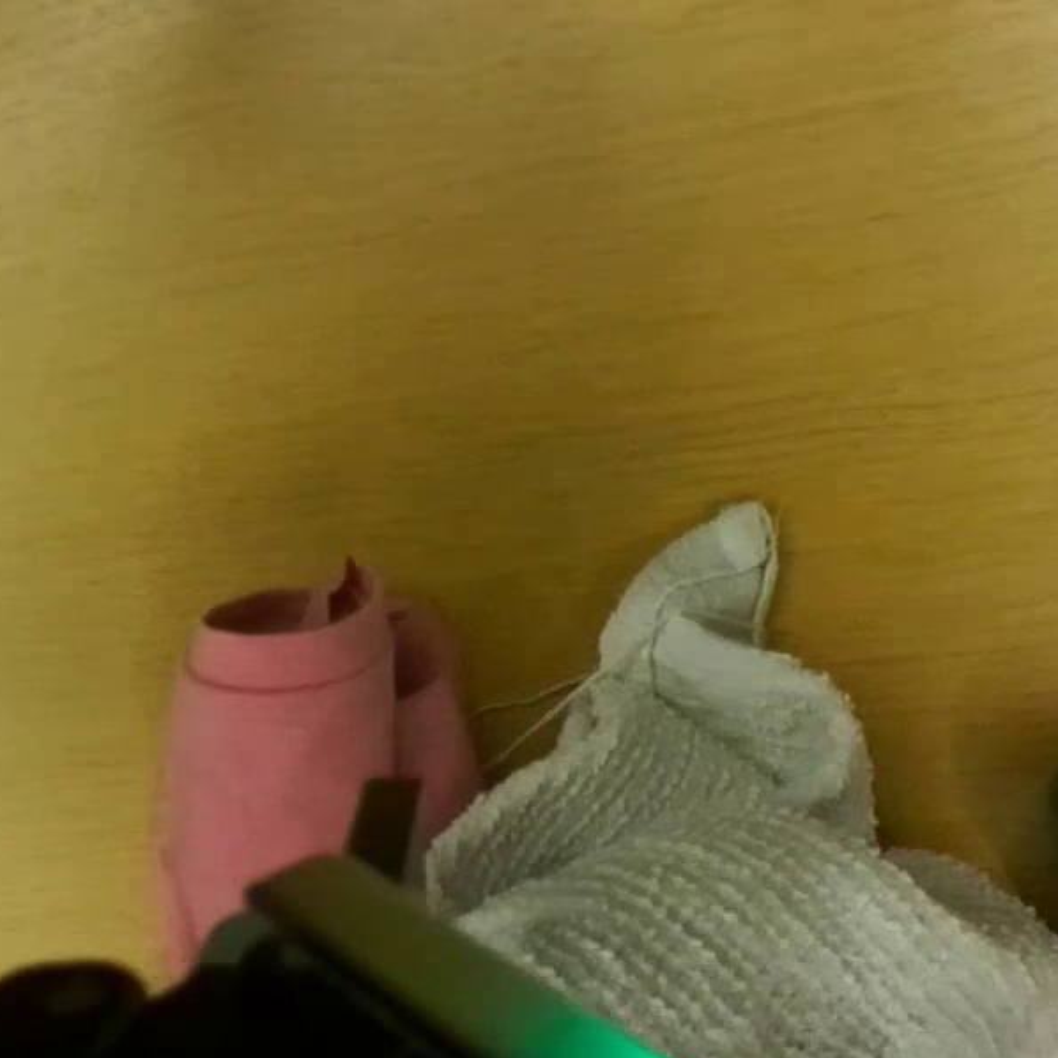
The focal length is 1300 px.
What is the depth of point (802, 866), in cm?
23.2
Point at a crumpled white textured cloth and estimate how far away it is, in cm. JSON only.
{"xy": [754, 922], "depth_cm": 22.3}
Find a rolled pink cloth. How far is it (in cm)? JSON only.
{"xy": [280, 743], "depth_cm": 26.8}
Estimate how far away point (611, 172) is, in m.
0.299
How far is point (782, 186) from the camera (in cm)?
29.3
